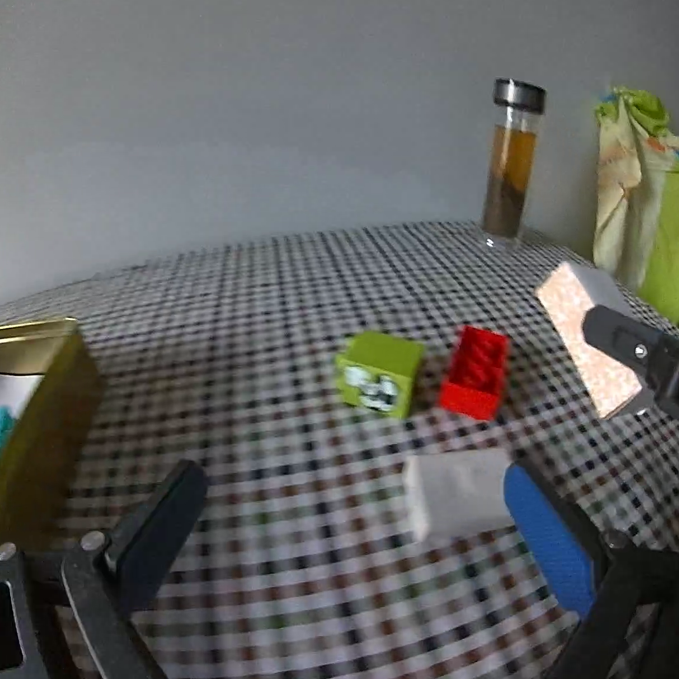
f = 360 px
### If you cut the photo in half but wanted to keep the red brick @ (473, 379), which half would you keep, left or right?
Right.

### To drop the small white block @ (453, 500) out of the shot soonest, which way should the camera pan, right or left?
Left.

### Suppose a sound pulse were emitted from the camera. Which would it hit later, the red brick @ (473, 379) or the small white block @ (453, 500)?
The red brick.

